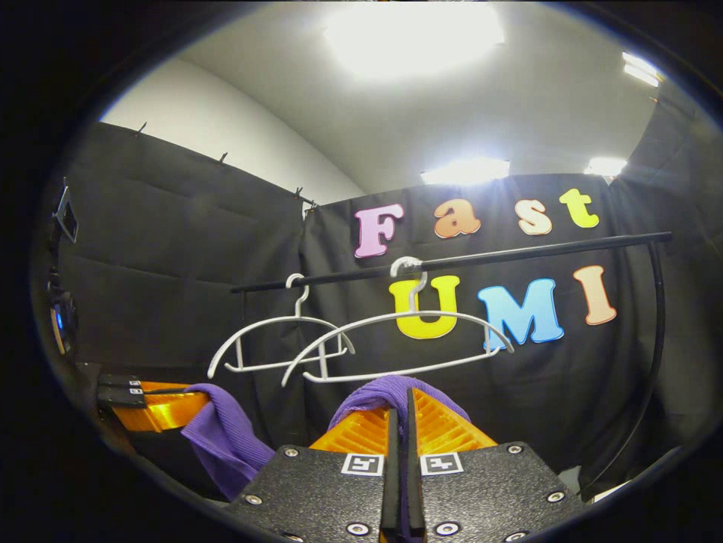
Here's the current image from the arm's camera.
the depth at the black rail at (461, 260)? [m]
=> 0.323
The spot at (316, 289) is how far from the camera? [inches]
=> 48.0
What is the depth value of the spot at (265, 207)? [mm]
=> 1198
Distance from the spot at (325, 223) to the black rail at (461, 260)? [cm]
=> 115.8
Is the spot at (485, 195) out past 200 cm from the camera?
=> No
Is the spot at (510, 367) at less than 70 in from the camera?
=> Yes
